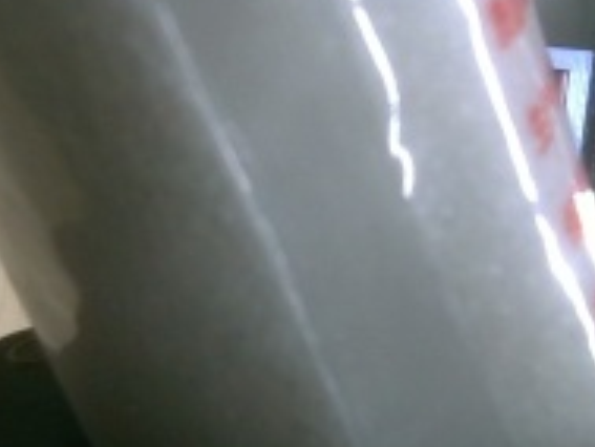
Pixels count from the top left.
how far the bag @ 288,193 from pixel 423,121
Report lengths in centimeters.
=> 1.2 cm.
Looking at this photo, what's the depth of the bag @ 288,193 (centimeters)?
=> 5.3 cm.
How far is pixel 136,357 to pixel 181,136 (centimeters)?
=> 2.0 cm.
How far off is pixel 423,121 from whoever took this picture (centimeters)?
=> 5.4 cm.
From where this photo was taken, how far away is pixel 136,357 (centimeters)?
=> 5.8 cm.
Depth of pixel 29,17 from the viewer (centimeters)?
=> 4.8 cm.
